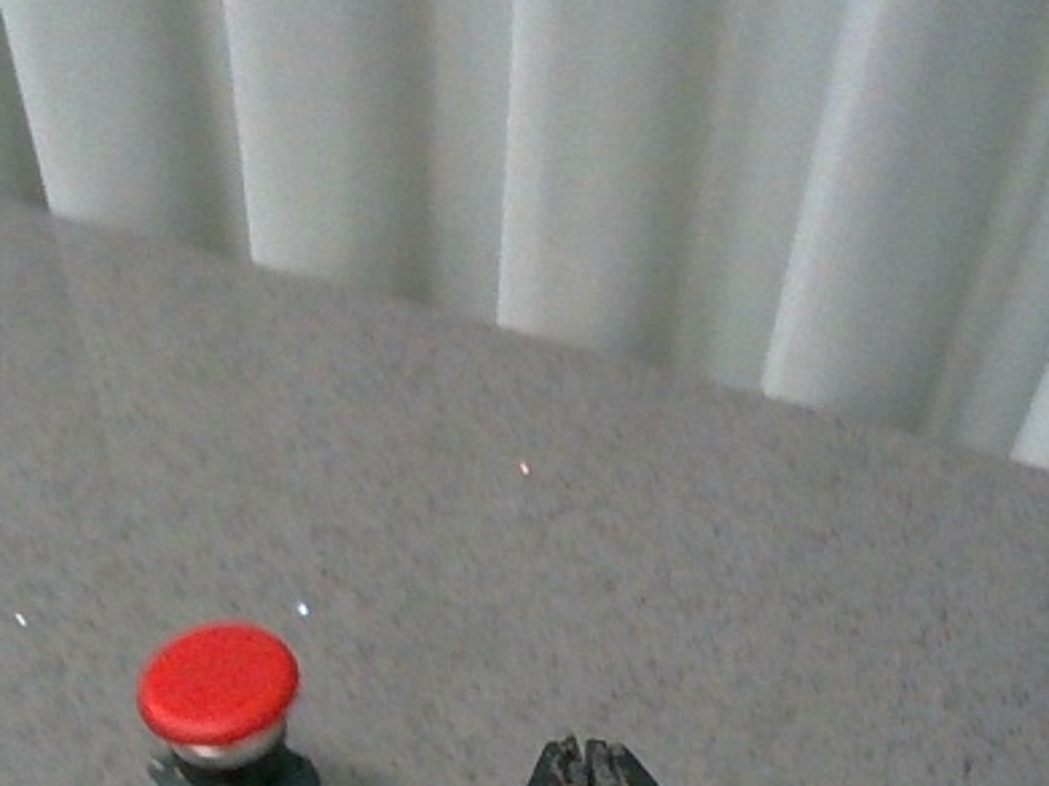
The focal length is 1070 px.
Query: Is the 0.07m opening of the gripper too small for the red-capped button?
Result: no
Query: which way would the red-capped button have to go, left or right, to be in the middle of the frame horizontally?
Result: right
